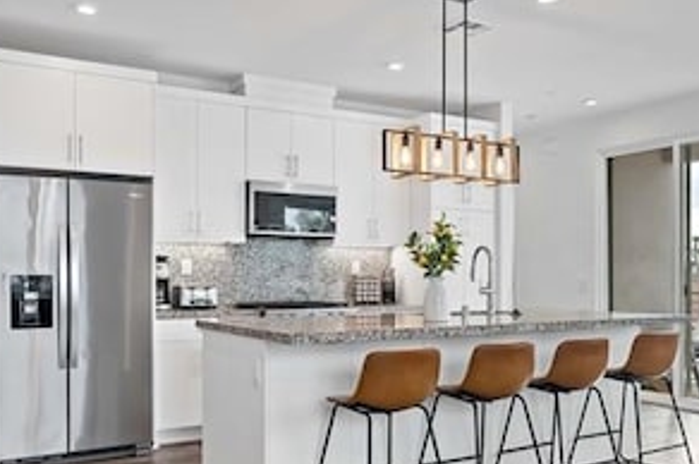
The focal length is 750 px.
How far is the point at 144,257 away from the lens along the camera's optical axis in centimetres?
528

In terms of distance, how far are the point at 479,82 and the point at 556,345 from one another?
2698 mm

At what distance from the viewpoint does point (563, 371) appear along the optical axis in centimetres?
394

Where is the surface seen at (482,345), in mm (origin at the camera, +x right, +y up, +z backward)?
(675, -580, -3719)

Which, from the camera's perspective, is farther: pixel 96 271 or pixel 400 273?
pixel 400 273

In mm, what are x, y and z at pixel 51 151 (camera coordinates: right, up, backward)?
(-1956, 512, -5110)

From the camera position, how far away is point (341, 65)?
5.82 m

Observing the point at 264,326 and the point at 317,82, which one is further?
the point at 317,82

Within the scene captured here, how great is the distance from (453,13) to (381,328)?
2.15 metres

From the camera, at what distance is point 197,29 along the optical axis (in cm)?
500

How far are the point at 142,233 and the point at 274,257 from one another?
53.3 inches

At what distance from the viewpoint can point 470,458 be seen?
407 cm

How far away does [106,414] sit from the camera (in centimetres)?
502

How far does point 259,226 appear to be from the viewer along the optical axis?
5960 mm

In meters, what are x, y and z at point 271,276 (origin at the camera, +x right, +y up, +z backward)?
(-0.64, -0.39, -6.33)

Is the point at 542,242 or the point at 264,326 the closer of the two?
the point at 264,326

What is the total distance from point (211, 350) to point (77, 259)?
58.9 inches

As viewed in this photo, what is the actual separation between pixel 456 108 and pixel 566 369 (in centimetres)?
365

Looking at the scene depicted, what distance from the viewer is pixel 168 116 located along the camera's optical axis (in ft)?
18.8

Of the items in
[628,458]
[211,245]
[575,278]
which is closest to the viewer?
[628,458]

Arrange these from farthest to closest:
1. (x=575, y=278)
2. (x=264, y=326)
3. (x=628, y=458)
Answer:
(x=575, y=278)
(x=628, y=458)
(x=264, y=326)

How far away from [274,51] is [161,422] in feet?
9.08

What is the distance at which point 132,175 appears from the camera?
5367 mm
